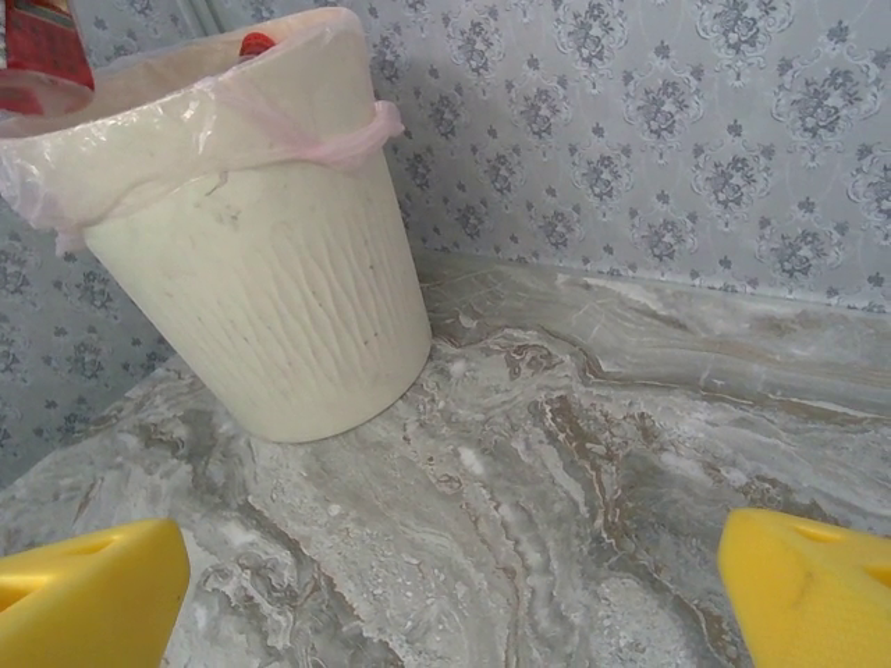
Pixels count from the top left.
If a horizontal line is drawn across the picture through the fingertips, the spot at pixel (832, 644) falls below it.
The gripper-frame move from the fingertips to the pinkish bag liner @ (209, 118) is 13.4 cm to the left, 5.2 cm up and 25.7 cm forward.
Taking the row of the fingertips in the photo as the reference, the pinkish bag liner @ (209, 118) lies above it.
